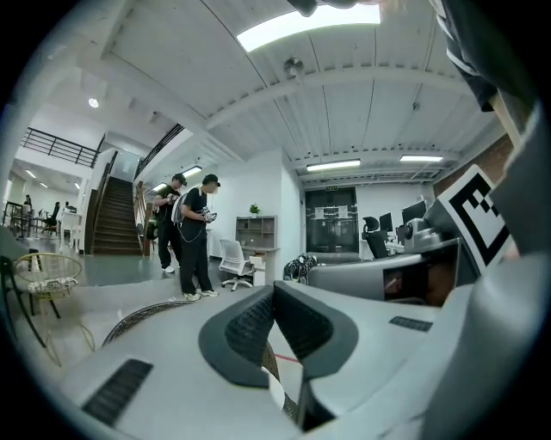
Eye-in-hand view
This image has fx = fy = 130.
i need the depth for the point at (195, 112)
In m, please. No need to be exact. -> Close to 1.38 meters.
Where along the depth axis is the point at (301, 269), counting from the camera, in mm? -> About 2061 millimeters from the camera.
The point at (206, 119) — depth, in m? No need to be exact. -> 1.59 meters from the camera.
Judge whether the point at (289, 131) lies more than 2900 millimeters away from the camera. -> No.
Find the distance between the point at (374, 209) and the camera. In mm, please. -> It's 3350 millimeters away.
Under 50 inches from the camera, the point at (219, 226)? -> No.
